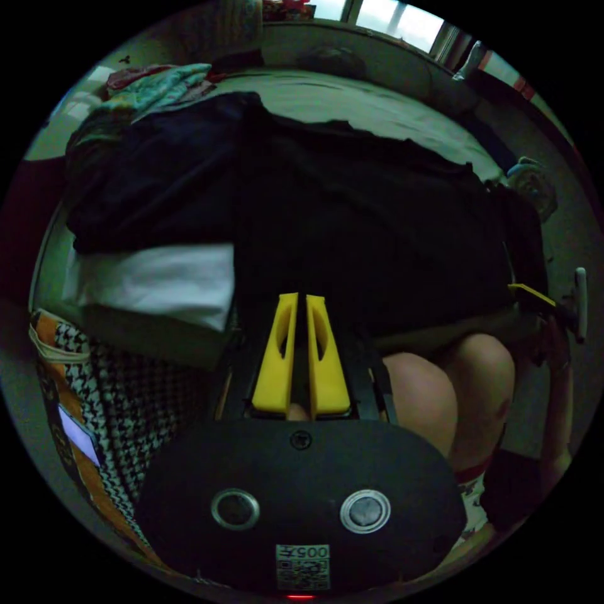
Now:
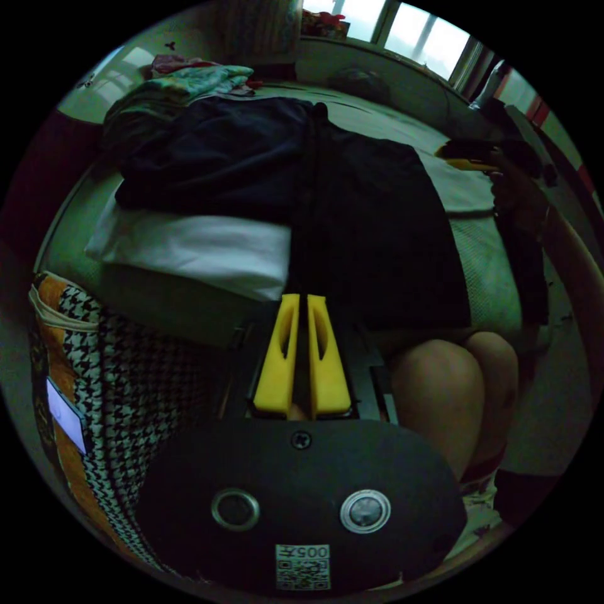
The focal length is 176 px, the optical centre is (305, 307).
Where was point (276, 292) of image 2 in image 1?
[219, 320]
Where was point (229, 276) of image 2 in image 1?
[176, 309]
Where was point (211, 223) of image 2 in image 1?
[155, 257]
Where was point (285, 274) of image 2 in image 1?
[229, 299]
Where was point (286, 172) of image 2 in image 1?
[222, 183]
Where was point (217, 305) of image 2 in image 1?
[175, 333]
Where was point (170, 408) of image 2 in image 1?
[168, 414]
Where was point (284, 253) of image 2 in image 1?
[227, 276]
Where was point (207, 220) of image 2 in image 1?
[151, 254]
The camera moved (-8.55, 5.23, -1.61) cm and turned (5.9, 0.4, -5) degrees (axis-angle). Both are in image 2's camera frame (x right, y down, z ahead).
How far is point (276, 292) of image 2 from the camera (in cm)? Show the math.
Same point in image 1: (219, 320)
Lens distortion: too large to triangulate
Depth: about 24.7 cm
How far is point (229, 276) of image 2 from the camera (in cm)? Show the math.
Same point in image 1: (176, 309)
Lens distortion: too large to triangulate
Depth: about 23.2 cm
